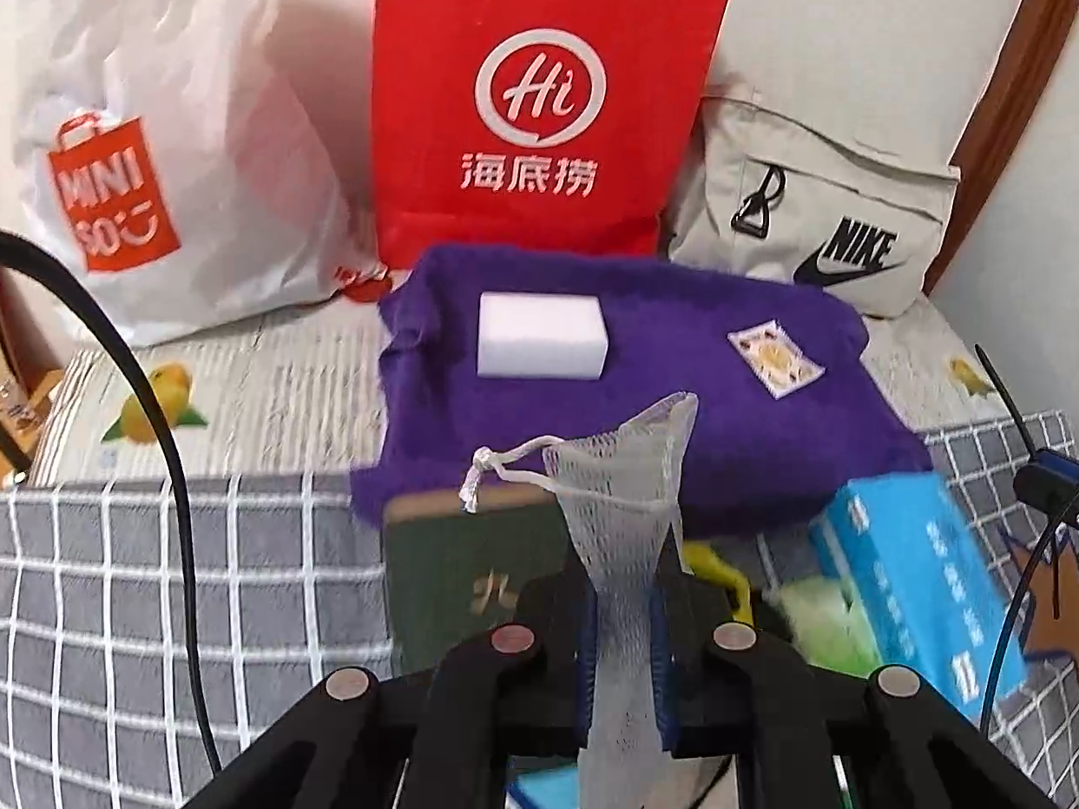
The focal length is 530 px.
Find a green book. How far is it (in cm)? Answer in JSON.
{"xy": [471, 578], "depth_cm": 19.1}
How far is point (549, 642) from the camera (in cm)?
7.7
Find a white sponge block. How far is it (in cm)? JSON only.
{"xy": [542, 335], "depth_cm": 32.5}
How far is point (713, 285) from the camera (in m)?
0.425
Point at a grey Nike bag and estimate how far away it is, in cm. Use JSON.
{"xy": [819, 213], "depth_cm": 41.7}
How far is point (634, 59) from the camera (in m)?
0.299
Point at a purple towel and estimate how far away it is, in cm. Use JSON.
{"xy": [628, 387], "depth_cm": 35.8}
